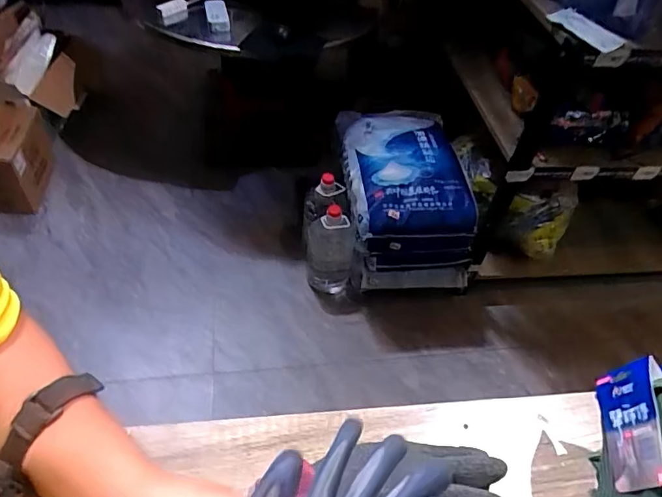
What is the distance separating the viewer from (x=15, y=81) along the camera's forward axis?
81.84 inches

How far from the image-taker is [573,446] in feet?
1.599

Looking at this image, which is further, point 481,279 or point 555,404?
point 481,279

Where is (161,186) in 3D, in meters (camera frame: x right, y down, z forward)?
(-0.720, -0.265, 2.060)

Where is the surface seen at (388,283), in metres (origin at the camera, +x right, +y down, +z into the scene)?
(0.206, 0.126, 1.744)

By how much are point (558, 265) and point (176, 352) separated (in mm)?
1431

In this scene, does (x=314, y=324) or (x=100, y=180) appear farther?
(x=100, y=180)

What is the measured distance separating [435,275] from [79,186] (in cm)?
151.3

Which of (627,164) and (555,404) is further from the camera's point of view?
(627,164)

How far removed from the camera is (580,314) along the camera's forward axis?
6.276 ft

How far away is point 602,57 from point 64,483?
132.4 centimetres

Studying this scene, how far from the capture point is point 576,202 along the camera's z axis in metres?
1.736

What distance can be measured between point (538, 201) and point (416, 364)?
736 millimetres

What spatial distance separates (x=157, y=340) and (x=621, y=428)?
1.495m

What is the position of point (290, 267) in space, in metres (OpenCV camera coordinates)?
(-0.155, 0.073, 1.840)

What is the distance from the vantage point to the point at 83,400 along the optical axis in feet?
1.182

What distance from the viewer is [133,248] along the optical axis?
1.943 meters

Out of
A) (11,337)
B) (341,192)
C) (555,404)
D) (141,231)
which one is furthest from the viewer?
(141,231)

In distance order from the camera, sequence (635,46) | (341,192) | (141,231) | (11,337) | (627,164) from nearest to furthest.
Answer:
1. (11,337)
2. (635,46)
3. (627,164)
4. (341,192)
5. (141,231)

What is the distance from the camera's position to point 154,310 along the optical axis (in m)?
1.716

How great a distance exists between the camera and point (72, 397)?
361mm

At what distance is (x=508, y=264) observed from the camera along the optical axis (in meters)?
1.826

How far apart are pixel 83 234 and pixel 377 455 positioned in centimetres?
195.3
